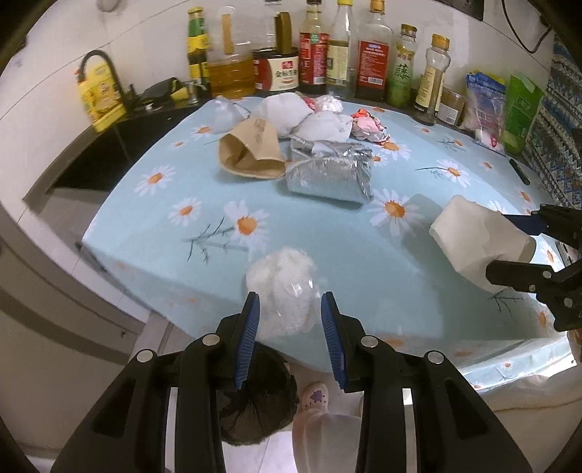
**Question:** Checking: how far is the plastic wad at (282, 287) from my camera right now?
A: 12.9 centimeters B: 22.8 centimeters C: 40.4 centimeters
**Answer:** A

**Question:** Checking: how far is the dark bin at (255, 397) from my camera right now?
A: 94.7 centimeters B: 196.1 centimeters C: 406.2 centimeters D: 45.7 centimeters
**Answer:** D

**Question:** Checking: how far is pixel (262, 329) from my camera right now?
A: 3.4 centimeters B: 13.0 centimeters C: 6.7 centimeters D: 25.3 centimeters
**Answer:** B

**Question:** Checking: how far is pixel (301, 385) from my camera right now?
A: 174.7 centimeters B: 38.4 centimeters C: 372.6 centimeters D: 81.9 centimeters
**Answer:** D

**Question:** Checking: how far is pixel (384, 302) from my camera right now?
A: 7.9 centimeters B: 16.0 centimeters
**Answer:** B

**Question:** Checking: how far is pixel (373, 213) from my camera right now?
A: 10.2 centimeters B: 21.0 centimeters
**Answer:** B

